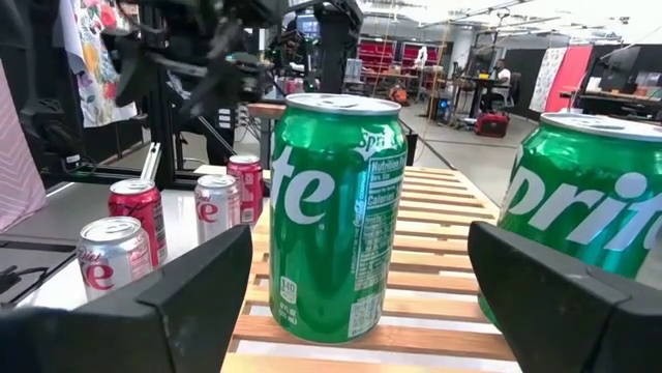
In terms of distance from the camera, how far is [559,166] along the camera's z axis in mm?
154

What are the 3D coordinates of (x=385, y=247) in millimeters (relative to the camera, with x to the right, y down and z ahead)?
(27, 30, 166)

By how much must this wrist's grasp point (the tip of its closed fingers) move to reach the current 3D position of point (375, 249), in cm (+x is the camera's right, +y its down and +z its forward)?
(1.1, 1.1, 5.2)

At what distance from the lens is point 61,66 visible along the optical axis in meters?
2.67

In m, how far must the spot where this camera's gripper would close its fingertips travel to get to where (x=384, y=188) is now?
0.05

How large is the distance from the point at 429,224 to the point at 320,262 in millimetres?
206

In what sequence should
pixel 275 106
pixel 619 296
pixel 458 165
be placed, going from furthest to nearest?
pixel 458 165 → pixel 275 106 → pixel 619 296

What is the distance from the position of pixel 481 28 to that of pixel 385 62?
1.45 metres

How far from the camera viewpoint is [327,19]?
0.68 metres

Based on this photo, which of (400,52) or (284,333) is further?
(400,52)

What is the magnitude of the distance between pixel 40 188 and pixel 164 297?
328.0 cm

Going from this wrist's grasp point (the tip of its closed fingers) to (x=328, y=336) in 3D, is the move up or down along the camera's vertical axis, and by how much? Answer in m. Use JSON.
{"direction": "down", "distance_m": 0.061}

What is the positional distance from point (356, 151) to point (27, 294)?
1.714 feet

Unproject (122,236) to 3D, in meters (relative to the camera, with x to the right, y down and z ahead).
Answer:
(-0.218, 0.053, 0.351)

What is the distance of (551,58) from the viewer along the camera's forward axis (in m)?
4.76

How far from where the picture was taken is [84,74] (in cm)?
284.8

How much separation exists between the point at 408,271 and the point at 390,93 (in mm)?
5349

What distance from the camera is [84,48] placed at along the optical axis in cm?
280.3

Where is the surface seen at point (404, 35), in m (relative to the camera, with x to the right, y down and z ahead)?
(1.131, -2.278, 5.081)

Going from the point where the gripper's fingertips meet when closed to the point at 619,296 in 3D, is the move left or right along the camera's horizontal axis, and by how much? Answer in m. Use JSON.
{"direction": "right", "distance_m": 0.045}

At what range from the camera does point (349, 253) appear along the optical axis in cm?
15.7

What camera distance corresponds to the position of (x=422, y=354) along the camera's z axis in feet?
0.62

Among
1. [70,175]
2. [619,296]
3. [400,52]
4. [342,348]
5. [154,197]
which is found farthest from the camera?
[400,52]

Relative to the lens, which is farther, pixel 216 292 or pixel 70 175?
pixel 70 175

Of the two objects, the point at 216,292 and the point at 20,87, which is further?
the point at 20,87

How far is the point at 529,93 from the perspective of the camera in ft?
16.60

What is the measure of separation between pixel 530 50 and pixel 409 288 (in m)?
5.90
